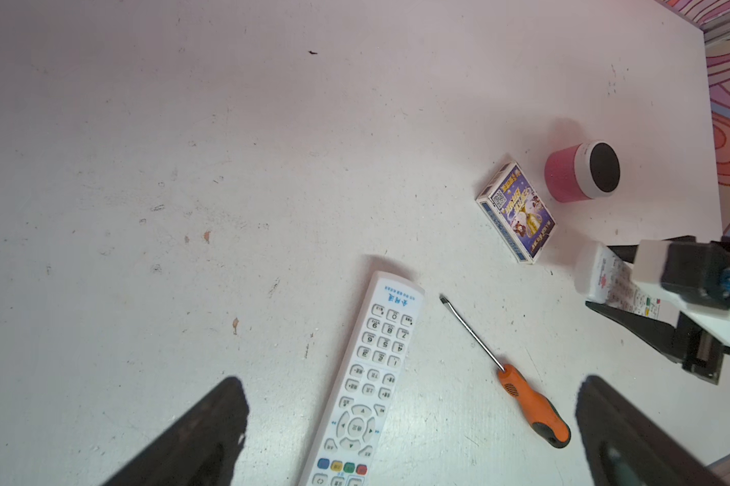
Sweeping the gripper from the image's left edge toward its right edge, which object does it meet first, the pink cylinder near (583, 166) or the remote control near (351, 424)?
the remote control

Project the centers of the pink cylinder near (583, 166) and the remote control onto the image's horizontal axis. Which end of the resulting interval, right or left, comes from the pink cylinder near (583, 166)?
right

